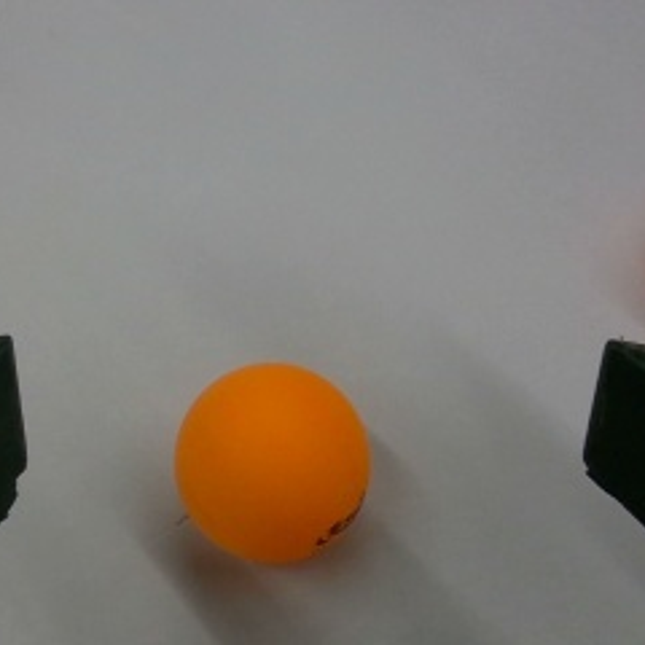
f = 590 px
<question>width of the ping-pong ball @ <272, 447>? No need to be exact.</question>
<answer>37 millimeters.</answer>
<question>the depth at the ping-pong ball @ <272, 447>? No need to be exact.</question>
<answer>105 millimeters.</answer>
